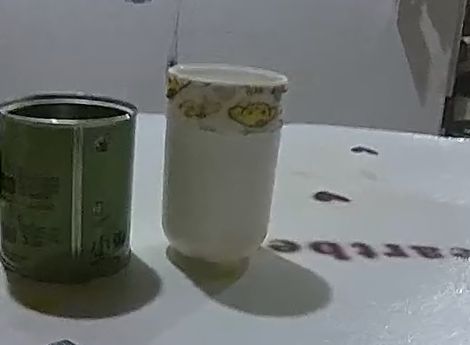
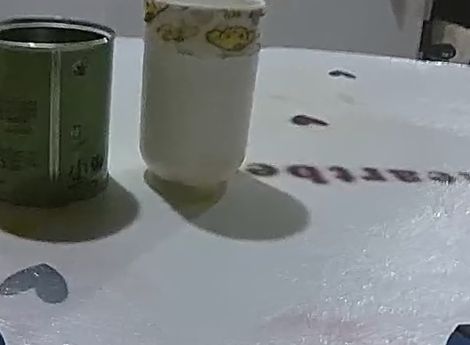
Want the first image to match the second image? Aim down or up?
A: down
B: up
A

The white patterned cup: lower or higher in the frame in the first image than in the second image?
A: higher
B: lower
B

